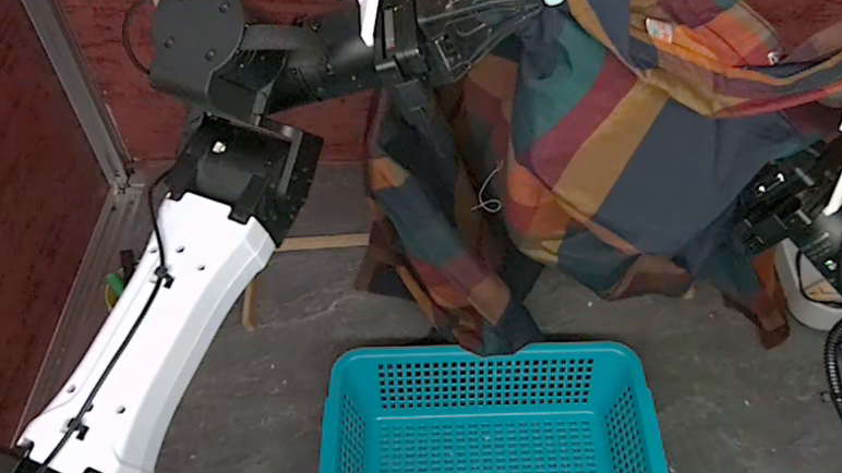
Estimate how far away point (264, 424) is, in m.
0.959
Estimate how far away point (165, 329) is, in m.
0.467
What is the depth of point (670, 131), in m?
0.557
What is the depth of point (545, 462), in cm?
92.7
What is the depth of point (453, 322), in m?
0.946
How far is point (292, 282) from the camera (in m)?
1.097
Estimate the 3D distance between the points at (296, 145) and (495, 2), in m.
0.155
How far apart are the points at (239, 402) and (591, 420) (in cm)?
43.6
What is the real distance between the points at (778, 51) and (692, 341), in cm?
55.3
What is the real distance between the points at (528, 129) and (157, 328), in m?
0.271
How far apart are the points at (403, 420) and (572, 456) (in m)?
0.206
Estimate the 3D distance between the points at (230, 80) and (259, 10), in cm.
4.3
